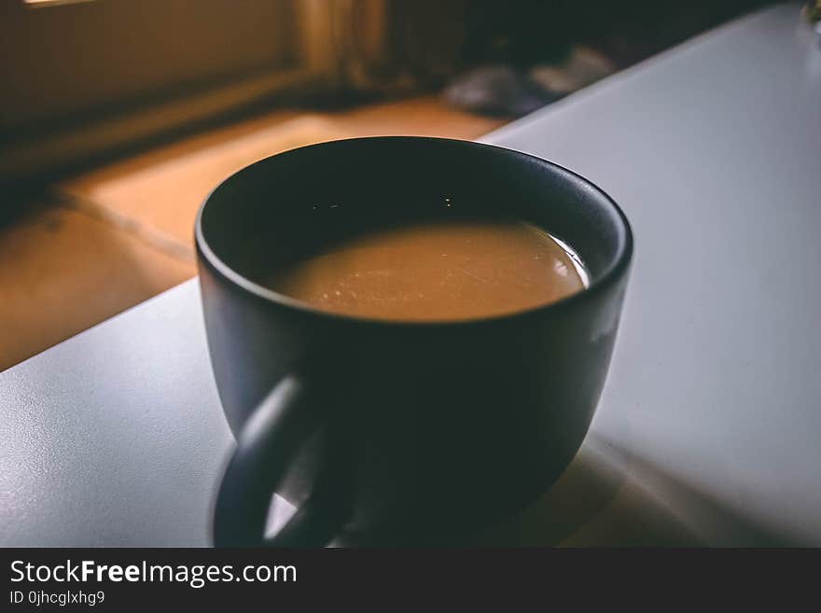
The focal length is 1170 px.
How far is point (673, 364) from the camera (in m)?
0.343
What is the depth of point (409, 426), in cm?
23.0
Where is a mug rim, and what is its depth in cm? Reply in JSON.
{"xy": [306, 308], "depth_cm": 22.3}
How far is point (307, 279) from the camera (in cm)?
29.0
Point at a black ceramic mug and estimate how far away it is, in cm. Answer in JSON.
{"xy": [397, 380], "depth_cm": 22.4}
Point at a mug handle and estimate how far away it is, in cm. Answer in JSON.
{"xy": [269, 472], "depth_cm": 21.7}
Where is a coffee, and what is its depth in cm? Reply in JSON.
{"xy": [435, 272], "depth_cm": 29.5}
